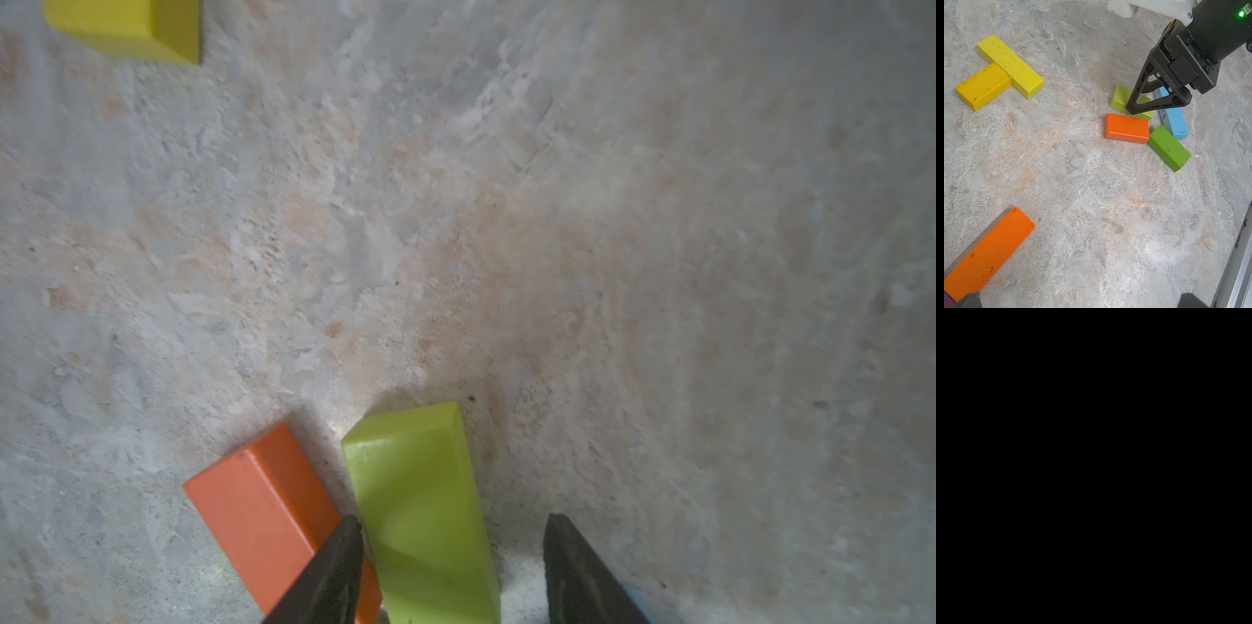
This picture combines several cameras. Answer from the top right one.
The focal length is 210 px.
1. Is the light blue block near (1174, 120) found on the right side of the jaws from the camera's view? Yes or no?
yes
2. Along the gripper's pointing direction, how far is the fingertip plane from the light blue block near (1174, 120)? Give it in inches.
I'd say 9.4 inches.
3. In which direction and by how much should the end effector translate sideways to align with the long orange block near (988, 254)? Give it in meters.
0.083 meters left.
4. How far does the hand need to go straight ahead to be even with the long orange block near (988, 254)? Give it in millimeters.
About 77 millimeters, forward only.
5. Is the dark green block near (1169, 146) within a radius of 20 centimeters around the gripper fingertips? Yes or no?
no
